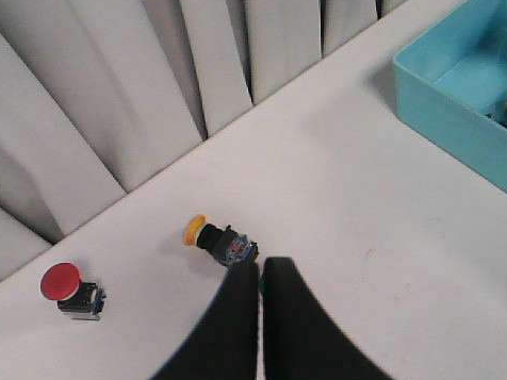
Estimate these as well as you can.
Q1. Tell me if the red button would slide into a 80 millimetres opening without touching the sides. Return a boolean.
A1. true

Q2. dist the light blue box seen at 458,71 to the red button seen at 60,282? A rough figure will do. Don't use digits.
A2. five hundred twenty-seven millimetres

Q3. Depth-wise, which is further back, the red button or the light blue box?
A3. the light blue box

